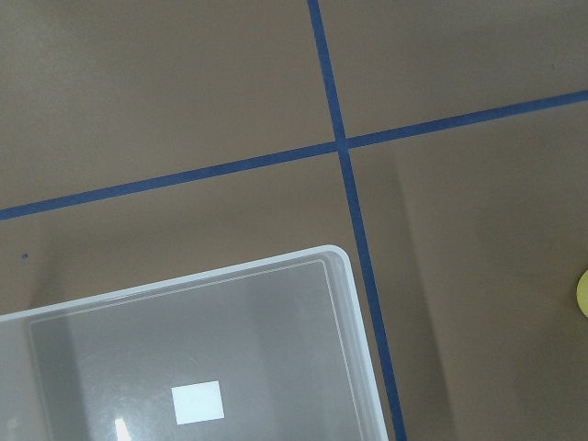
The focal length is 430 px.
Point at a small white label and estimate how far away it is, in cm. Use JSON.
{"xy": [197, 401], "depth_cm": 39.9}
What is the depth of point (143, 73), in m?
0.408
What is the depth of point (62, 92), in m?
0.411
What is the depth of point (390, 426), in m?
0.392
